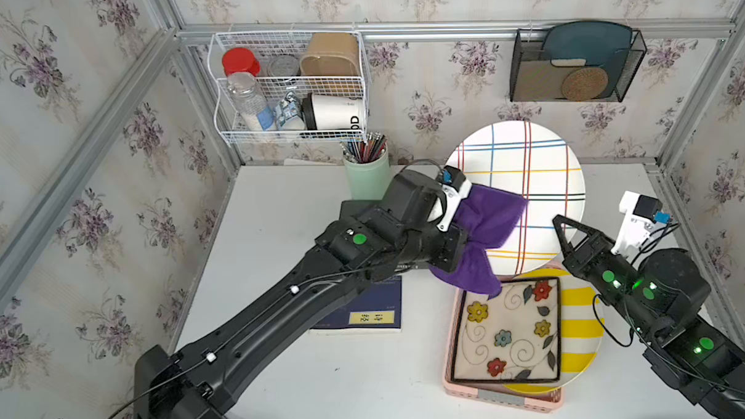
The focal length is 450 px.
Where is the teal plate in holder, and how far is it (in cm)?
(599, 44), 93.9 cm
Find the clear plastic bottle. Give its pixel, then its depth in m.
(246, 104), 0.935 m
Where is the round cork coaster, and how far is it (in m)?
(582, 83), 0.988 m
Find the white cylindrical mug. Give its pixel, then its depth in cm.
(321, 112), 96.0 cm
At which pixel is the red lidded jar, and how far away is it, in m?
(235, 60), 0.937 m
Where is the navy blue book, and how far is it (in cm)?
(376, 307), 95.2 cm
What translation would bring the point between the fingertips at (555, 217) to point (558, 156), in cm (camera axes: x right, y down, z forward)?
0.8, -9.4, 1.3
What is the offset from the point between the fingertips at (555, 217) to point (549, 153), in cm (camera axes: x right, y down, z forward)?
-0.4, -10.0, 1.7
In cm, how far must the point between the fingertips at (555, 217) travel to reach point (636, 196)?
12.2
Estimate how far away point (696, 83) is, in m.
1.083
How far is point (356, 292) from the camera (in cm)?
51.8
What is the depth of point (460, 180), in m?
0.663
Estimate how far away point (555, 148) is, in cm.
69.9
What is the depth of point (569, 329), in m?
0.826
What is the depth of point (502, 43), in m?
1.025
